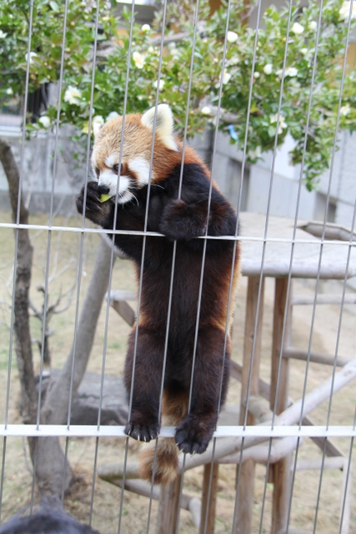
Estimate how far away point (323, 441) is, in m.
3.822
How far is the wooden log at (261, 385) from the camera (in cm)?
419.9
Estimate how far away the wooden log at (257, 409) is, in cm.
346.5
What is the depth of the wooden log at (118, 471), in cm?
327.0
